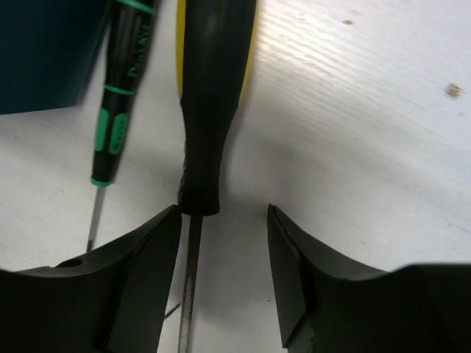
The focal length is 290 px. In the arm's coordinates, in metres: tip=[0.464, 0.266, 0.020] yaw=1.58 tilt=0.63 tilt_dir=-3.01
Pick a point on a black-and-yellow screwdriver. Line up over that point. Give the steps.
Black-and-yellow screwdriver: at (216, 29)
Going straight down, the gripper lands at: (223, 212)
Error right in the image ≈ 0.001 m
Error up in the image ≈ 0.080 m
Image right, in the arm's axes = (cos(yaw), sin(yaw)) = (cos(1.58), sin(1.58)) = (-0.009, 1.000)
Image up, in the arm's axes = (-sin(yaw), cos(yaw)) = (-1.000, -0.009)
Move = error right · image right + error up · image up = 0.001 · (-0.009, 1.000) + 0.080 · (-1.000, -0.009) = (-0.080, 0.000) m
Target = tip + move = (0.464, 0.266) + (-0.080, 0.000) = (0.384, 0.266) m
Distance to move = √((-0.080)² + 0.000²) = 0.080 m
Lined up before the move (within 0.02 m)? 0.080 ≥ 0.02, so no
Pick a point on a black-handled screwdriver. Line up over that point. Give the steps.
Black-handled screwdriver: at (131, 15)
Going straight down, the gripper lands at: (223, 212)
Error right in the image ≈ -0.034 m
Error up in the image ≈ 0.088 m
Image right, in the arm's axes = (cos(yaw), sin(yaw)) = (cos(1.58), sin(1.58)) = (-0.009, 1.000)
Image up, in the arm's axes = (-sin(yaw), cos(yaw)) = (-1.000, -0.009)
Move = error right · image right + error up · image up = -0.034 · (-0.009, 1.000) + 0.088 · (-1.000, -0.009) = (-0.088, -0.035) m
Target = tip + move = (0.464, 0.266) + (-0.088, -0.035) = (0.376, 0.231) m
Distance to move = √((-0.088)² + (-0.035)²) = 0.095 m
Lined up before the move (within 0.02 m)? 0.095 ≥ 0.02, so no
